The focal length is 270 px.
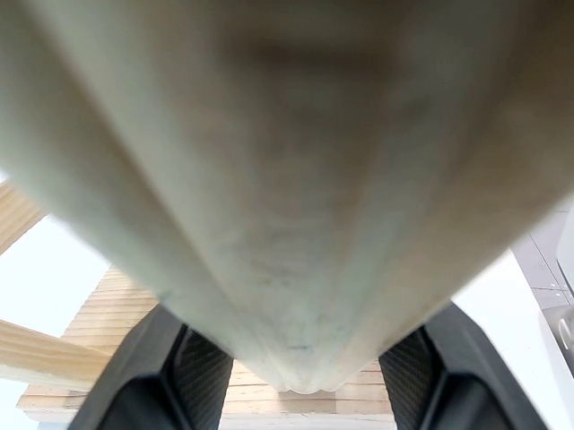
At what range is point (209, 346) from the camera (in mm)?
70

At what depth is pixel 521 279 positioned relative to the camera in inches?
9.31

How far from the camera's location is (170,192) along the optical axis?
5.0 centimetres

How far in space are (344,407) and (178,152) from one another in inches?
5.13

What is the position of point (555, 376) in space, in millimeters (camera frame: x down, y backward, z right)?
(94, -174, 169)

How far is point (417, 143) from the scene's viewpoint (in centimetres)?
4.8

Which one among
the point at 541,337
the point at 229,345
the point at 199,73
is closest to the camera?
the point at 199,73

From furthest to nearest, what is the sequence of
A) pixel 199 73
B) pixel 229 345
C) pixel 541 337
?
pixel 541 337
pixel 229 345
pixel 199 73

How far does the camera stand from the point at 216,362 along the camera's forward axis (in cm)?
7.2

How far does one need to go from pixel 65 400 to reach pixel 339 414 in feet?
0.476

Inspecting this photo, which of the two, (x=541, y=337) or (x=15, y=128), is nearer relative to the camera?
(x=15, y=128)

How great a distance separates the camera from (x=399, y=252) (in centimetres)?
5.3

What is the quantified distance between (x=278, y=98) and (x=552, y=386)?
0.239 m

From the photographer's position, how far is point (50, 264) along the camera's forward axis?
29.3 centimetres

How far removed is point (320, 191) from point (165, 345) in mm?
46

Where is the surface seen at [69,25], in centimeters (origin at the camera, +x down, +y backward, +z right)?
(-3.6, -4.7, -4.0)

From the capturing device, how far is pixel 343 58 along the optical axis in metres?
0.046

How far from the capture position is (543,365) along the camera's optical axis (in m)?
0.180

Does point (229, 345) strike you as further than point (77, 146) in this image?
Yes

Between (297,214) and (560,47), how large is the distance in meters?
0.054

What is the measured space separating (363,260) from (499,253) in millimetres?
27

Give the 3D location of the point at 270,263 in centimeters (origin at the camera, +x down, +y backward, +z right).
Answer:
(0.6, -5.4, -0.5)
